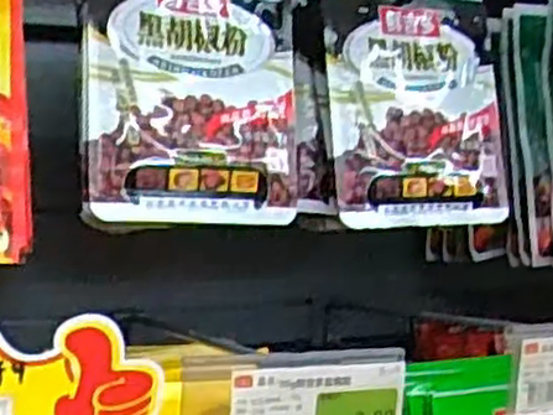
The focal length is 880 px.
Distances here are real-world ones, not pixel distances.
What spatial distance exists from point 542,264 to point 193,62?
299 millimetres

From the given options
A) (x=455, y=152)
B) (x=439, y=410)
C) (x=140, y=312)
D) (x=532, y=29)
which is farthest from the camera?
(x=140, y=312)

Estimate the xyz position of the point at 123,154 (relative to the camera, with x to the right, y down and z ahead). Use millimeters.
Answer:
(-85, -29, 493)

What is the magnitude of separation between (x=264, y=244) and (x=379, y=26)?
0.238m

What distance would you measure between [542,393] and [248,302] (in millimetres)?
354

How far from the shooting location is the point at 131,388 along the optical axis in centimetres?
35.1

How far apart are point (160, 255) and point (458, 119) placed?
26.9 centimetres

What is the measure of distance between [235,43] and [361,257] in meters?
0.292

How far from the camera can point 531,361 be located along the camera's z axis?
0.422m

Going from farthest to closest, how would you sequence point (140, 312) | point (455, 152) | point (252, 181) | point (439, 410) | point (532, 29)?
1. point (140, 312)
2. point (532, 29)
3. point (455, 152)
4. point (252, 181)
5. point (439, 410)

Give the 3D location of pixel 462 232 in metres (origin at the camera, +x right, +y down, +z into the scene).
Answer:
(0.159, 0.021, 0.749)

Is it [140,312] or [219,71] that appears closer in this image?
[219,71]

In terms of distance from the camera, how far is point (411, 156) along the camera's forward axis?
55.8cm

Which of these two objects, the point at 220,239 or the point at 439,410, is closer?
the point at 439,410

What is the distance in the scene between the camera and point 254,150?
1.717 ft

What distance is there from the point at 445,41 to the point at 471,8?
0.035 m

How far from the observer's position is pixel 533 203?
0.652m

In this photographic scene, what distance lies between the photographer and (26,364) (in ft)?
1.106

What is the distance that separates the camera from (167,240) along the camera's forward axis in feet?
2.328

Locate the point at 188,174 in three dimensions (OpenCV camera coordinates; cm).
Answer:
(-5.0, -1.9, 50.6)

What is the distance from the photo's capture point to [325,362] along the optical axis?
0.389 m

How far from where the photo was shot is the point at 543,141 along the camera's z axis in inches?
25.26
